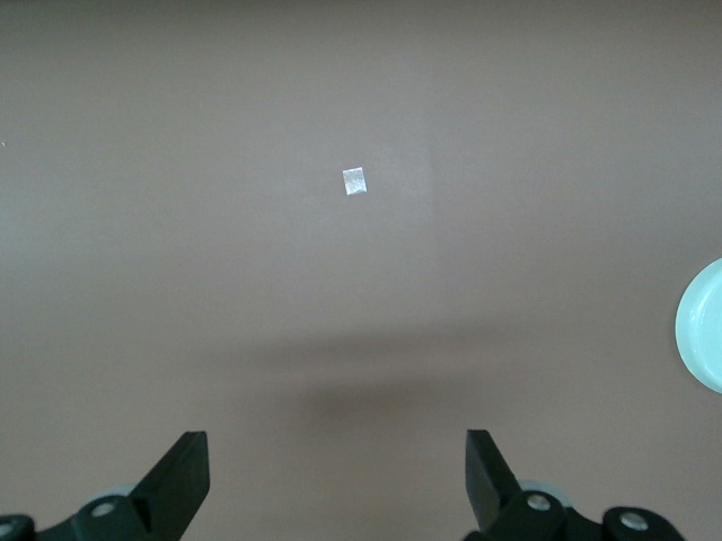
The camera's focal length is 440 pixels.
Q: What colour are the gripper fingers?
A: Black
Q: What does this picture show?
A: A plain greyish-brown surface with a small silvery-white square on it, a pale turquoise round object at the right edge, and two black gripper fingers at the bottom.
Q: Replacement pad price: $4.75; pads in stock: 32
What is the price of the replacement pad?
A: $4.75
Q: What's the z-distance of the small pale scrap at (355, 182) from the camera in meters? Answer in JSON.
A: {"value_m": 0.520}
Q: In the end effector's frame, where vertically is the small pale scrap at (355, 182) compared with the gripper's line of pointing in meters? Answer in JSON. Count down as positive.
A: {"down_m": -0.141}
